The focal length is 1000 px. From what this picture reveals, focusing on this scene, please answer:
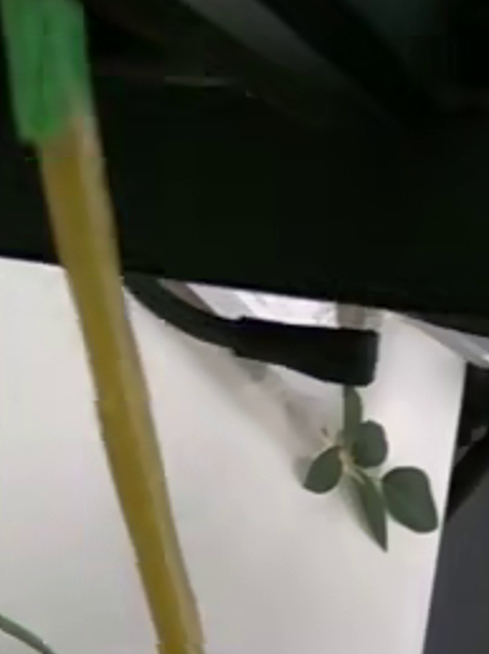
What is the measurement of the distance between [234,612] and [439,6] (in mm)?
475

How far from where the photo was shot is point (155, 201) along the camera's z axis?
0.338ft

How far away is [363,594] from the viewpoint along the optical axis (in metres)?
0.622

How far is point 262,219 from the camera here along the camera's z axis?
0.100 m

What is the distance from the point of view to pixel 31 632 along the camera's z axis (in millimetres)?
424

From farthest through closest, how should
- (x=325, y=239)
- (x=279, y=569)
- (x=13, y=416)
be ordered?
(x=279, y=569)
(x=13, y=416)
(x=325, y=239)

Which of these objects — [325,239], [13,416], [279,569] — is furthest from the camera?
[279,569]

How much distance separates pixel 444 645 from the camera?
6.879 feet

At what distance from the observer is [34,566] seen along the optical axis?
0.448 m

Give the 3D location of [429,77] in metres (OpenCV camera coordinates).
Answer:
(0.016, -0.021, 0.086)

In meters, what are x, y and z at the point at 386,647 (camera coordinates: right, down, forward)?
(0.089, 0.202, 0.605)

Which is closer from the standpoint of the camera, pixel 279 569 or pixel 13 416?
pixel 13 416

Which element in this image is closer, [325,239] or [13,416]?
[325,239]

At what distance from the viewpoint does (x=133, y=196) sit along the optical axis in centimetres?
10.4

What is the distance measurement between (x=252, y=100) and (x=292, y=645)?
1.614 feet

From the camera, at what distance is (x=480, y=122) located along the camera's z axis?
0.297 ft

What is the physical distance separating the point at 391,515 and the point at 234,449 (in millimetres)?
154

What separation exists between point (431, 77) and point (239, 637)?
0.468 m

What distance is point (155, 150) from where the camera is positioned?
101mm

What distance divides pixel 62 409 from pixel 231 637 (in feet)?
0.491

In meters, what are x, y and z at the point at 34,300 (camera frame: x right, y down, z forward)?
(-0.115, -0.013, 0.557)

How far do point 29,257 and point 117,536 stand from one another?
0.403 m
